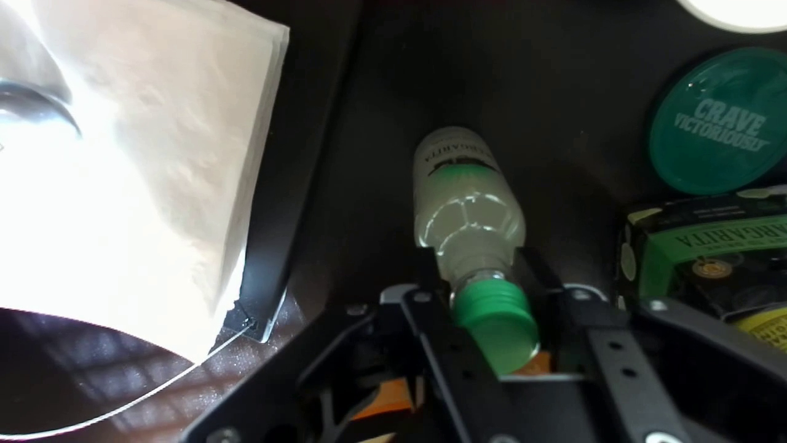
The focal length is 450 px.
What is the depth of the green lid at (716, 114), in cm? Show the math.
Actual span ≈ 8.4 cm
Edge pixels: (716, 55), (716, 193)
Span in the image = 193 − 55 = 138 px
Distance = focal length × actual span / span in the image = 450 × 8.4 / 138 = 27.4 cm
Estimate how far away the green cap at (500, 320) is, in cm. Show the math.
Actual span ≈ 2.9 cm
Edge pixels: (471, 283), (530, 359)
Span in the image = √((530 − 471)² + (359 − 283)²) = 96 px
Distance = focal length × actual span / span in the image = 450 × 2.9 / 96 = 13.6 cm
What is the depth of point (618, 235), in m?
0.30
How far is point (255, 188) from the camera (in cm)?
26.0
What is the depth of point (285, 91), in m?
0.23
